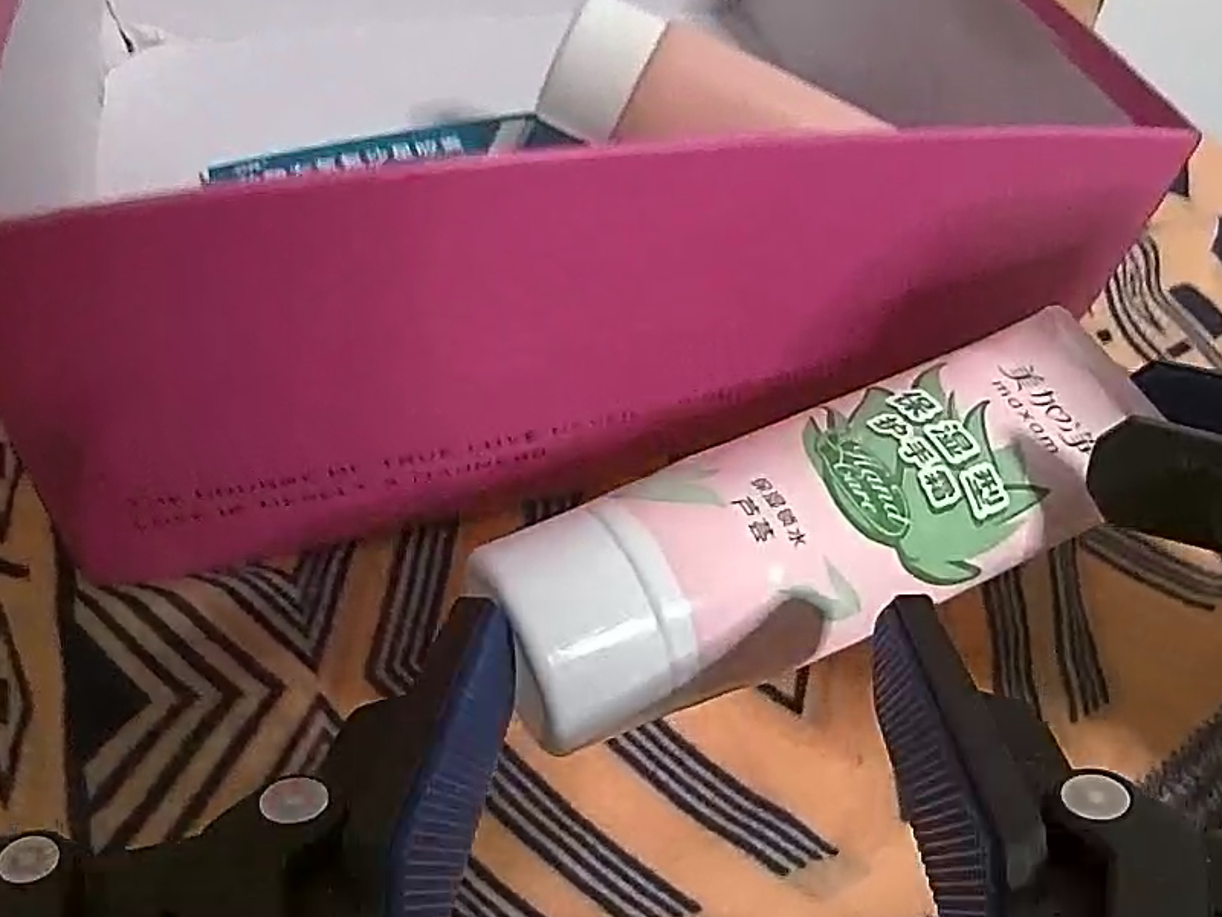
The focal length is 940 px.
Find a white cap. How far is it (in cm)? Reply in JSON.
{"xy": [596, 665], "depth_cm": 11.8}
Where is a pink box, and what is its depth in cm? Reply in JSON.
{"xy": [248, 369], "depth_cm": 15.3}
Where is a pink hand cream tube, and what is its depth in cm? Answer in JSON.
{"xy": [714, 575], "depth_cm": 12.8}
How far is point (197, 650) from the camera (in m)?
0.178
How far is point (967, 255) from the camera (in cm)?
22.3
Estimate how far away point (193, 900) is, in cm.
6.1
